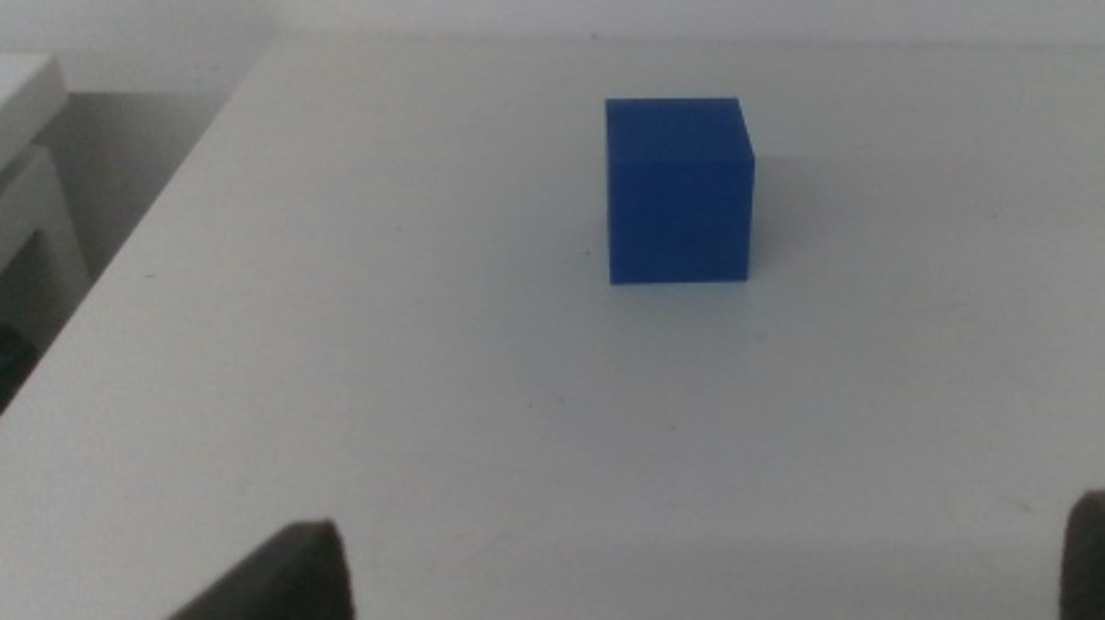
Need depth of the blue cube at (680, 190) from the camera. 40.9 cm
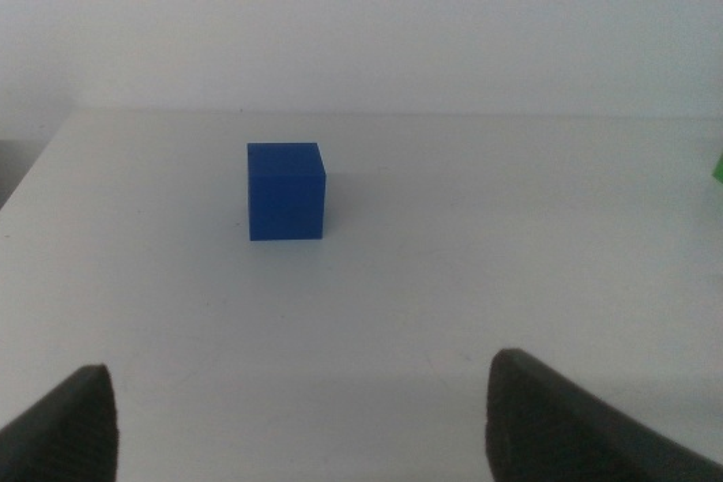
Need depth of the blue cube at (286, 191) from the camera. 40.8 cm
